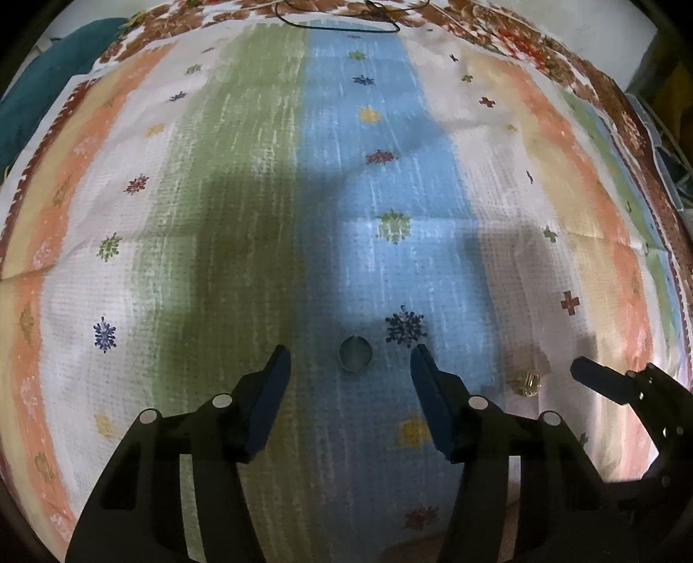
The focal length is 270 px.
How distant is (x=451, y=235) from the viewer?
158 millimetres

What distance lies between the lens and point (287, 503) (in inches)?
3.98

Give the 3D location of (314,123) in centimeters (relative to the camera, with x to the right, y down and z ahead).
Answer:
(-2.8, -12.5, 17.6)

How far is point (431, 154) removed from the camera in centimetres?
17.5

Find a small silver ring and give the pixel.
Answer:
(355, 357)

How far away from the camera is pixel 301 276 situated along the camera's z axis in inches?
5.56

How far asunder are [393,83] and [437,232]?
17.7 centimetres

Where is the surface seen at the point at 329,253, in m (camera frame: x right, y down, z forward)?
(-0.012, -0.018, 0.146)

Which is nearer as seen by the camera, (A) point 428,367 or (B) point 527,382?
(A) point 428,367

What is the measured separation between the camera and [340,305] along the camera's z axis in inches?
5.49

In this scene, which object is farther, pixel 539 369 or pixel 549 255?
pixel 549 255

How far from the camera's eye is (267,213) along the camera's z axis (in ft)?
0.493

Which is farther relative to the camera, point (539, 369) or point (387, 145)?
point (387, 145)

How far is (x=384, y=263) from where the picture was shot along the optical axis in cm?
14.8

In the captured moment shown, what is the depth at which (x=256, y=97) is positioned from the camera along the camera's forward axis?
180 mm

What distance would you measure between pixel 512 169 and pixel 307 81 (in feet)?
0.661

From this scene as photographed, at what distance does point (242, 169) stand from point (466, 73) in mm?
309

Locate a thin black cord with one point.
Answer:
[342, 30]

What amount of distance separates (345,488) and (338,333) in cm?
8.5

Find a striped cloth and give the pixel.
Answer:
(242,182)
